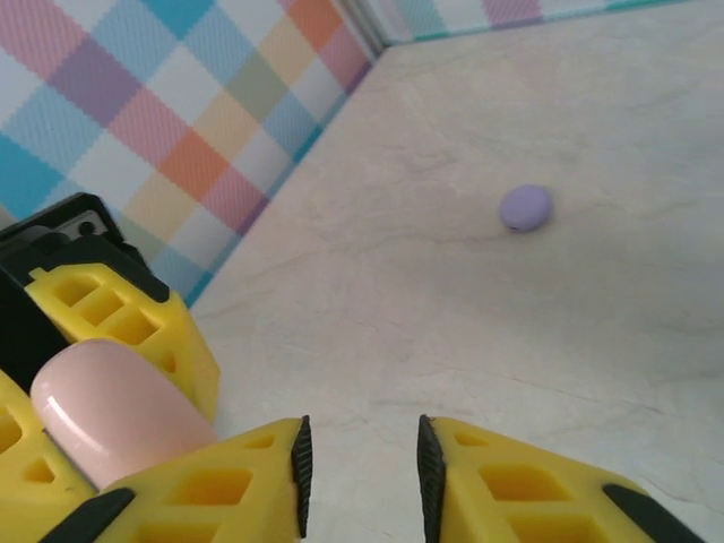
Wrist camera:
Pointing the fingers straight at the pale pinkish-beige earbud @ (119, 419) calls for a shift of 5 cm to the left and 1 cm up.
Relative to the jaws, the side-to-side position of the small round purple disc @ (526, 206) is 16 cm to the right.
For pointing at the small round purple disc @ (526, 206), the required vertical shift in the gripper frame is down.
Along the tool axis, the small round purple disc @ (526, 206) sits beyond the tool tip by 34 cm.
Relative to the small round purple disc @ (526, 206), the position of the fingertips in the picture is lower.
